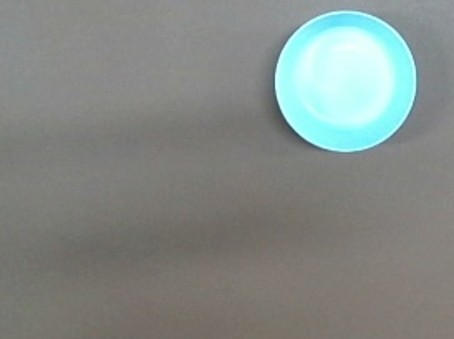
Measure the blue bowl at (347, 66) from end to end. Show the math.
Actual size ≈ 12.2 cm
Edge pixels: (275, 81), (415, 81)
Size in the image = 415 − 275 = 140 px
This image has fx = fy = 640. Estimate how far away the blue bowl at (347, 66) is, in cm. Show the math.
Distance from the camera = focal length × actual size / size in the image = 640 × 12.2 / 140 = 55.8 cm
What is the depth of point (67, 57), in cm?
58.2
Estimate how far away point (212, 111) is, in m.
0.592
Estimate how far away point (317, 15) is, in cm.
57.4
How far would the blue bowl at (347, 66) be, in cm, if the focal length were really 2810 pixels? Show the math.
Distance from the camera = focal length × actual size / size in the image = 2810 × 12.2 / 140 = 244.9 cm
